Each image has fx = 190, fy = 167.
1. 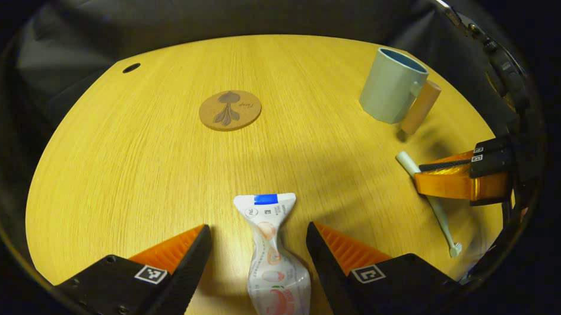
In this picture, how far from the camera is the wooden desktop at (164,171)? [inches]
The estimated depth of the wooden desktop at (164,171) from the camera is 6.8 in.
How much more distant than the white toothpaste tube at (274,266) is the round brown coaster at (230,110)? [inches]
The round brown coaster at (230,110) is more remote from the camera than the white toothpaste tube at (274,266) by 4.5 in.
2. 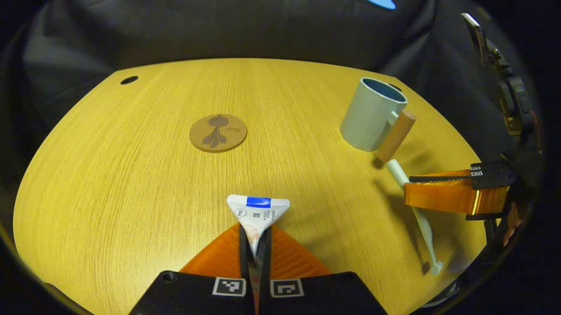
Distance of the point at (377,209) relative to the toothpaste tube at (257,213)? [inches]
Taking depth into account, the toothpaste tube at (257,213) and the point at (377,209) are 5.9 in apart.
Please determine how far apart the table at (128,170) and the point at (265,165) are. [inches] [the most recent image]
In the real scene, the table at (128,170) and the point at (265,165) are separated by 6.9 in, point to point.
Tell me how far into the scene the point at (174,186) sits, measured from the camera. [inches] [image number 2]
In camera coordinates, the point at (174,186) has a depth of 7.1 in.
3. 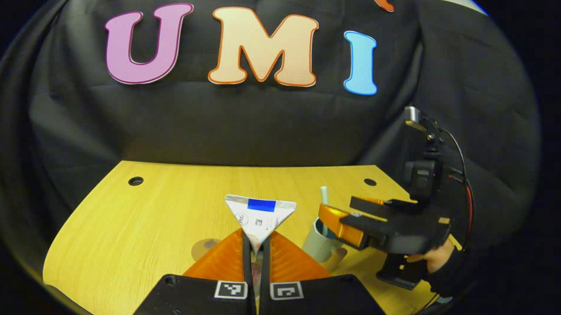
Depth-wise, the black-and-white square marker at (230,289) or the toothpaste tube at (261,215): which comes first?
When the black-and-white square marker at (230,289) and the toothpaste tube at (261,215) are compared by distance to the camera, the closer is the black-and-white square marker.
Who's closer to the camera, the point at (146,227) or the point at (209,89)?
Between the point at (146,227) and the point at (209,89), the one more in the foreground is the point at (146,227).
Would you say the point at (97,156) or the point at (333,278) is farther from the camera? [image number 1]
Seen from the camera, of the point at (97,156) and the point at (333,278) the further one is the point at (97,156).
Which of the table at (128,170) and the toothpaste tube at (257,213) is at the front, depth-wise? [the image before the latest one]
Measured from the camera, the closer of the table at (128,170) and the toothpaste tube at (257,213) is the toothpaste tube.
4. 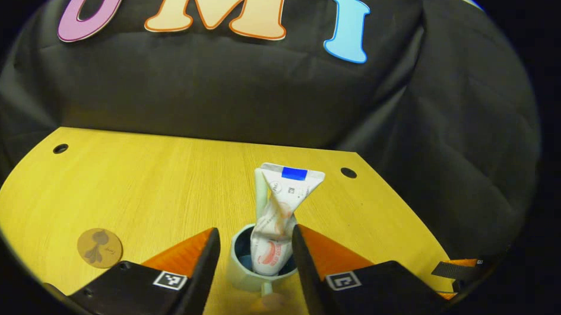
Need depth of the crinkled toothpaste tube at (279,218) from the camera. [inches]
Along the camera's viewing axis, the crinkled toothpaste tube at (279,218) is 5.6 in out.
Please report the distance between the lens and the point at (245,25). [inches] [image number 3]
The point at (245,25) has a depth from the camera of 17.2 in.
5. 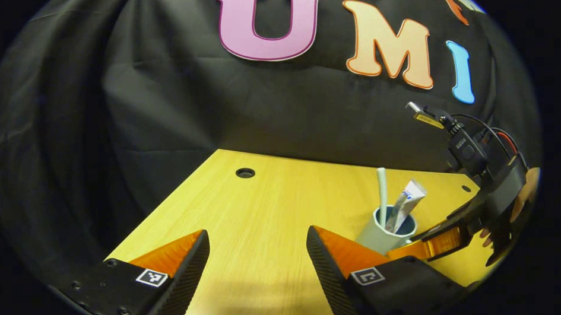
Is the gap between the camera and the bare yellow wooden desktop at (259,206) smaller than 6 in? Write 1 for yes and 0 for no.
0
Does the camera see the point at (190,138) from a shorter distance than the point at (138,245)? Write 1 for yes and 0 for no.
0
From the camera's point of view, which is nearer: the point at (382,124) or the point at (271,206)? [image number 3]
Comparing the point at (382,124) and the point at (271,206), the smaller distance from the camera belongs to the point at (271,206).
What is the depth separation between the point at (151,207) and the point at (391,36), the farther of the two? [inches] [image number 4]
The depth offset of the point at (391,36) relative to the point at (151,207) is 8.2 in.
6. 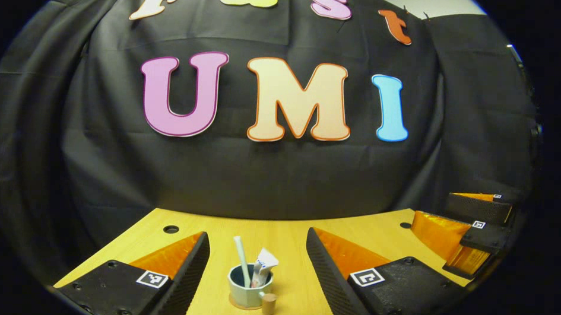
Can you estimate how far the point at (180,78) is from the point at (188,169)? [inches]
Going straight from the point at (188,169) to the point at (180,78) covers 13.0 in.
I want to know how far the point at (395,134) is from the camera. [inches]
Along the camera's viewing axis, the point at (395,134) is 24.4 in out.
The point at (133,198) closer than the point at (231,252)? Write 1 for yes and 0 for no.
0
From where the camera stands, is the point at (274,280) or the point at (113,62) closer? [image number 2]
Comparing the point at (274,280) and the point at (113,62), the smaller distance from the camera belongs to the point at (274,280).
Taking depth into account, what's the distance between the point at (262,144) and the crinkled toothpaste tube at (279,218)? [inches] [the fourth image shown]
distance from the point at (262,144) to the crinkled toothpaste tube at (279,218) is roughly 17.0 in
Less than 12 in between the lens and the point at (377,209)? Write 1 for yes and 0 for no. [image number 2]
1
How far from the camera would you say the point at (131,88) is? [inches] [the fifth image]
In camera coordinates, the point at (131,88) has a depth of 16.8 in.
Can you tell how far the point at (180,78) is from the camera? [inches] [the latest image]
The photo places the point at (180,78) at a depth of 19.3 in.
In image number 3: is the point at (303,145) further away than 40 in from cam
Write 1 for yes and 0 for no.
0
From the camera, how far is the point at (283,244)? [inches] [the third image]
Looking through the camera, the point at (283,244) is about 4.5 in away.
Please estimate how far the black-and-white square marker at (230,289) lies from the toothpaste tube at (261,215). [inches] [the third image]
The actual distance between the black-and-white square marker at (230,289) and the toothpaste tube at (261,215) is close to 2.9 in.
